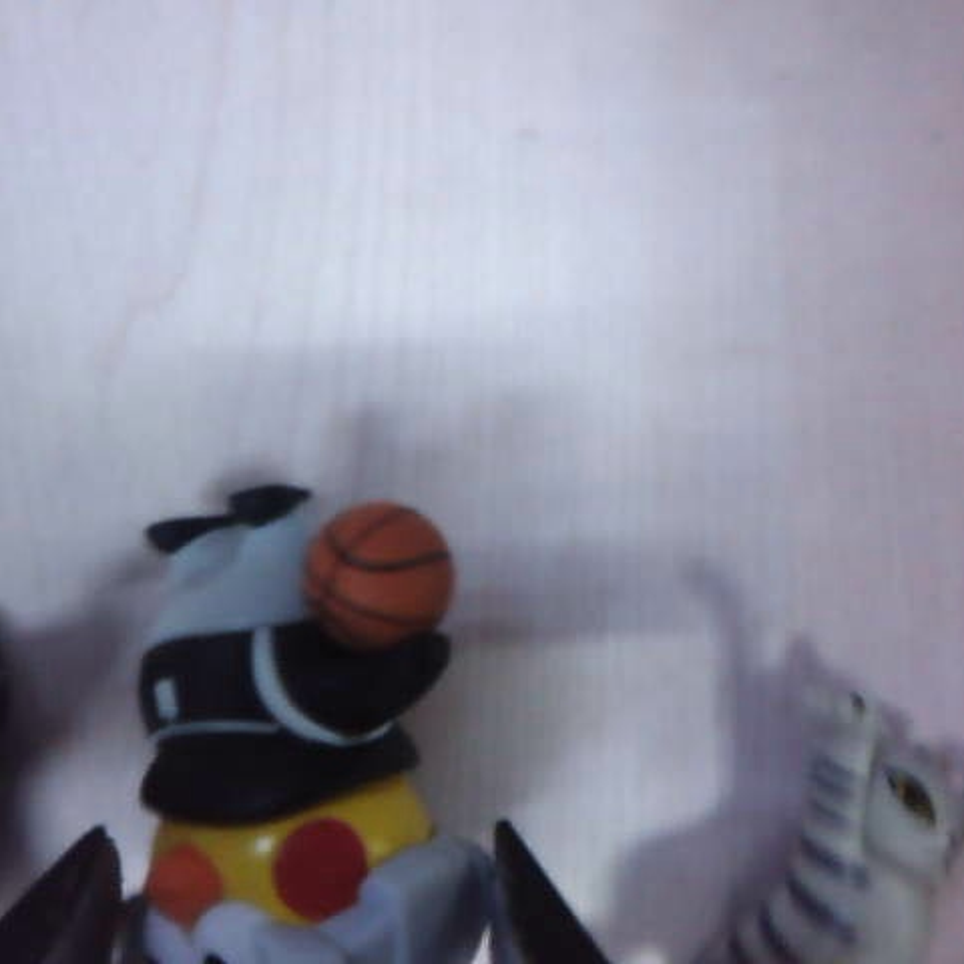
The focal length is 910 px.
Up or down, and how much, to bring the fingers in line with the pale-blue doll at pixel (x=288, y=746) in the wrist camera picture? [cm] Answer: Should be 1.3 cm up.
